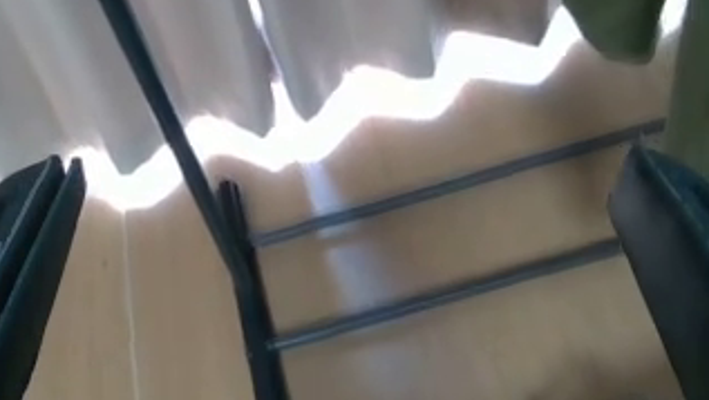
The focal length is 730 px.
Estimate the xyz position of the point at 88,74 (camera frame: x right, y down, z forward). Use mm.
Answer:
(-347, -164, 915)

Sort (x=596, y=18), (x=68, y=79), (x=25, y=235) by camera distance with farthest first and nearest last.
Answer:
1. (x=68, y=79)
2. (x=596, y=18)
3. (x=25, y=235)

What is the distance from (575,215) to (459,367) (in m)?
0.26

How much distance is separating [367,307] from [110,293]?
0.35 m

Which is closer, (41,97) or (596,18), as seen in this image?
(596,18)

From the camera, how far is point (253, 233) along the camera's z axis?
98.7 cm

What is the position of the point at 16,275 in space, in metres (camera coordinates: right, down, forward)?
(-0.070, 0.016, 0.143)

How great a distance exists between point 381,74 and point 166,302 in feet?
1.46

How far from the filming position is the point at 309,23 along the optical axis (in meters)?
0.95

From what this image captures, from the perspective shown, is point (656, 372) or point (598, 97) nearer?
point (656, 372)

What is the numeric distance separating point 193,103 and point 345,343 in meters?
0.40

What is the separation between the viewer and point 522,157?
1.00 m

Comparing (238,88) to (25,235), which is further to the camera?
(238,88)

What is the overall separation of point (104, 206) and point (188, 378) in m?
0.32

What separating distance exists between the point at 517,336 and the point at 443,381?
0.10 m

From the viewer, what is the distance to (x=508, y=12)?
103.7 centimetres

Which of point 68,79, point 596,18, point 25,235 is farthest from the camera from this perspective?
point 68,79

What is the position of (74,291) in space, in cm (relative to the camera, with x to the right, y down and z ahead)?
(-38.9, 12.7, 97.1)

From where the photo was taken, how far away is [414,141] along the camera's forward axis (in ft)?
3.41

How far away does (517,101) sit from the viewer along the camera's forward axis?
105.5 centimetres

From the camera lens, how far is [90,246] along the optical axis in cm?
100.7

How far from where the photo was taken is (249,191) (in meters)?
1.03

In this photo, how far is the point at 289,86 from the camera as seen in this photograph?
1019 mm
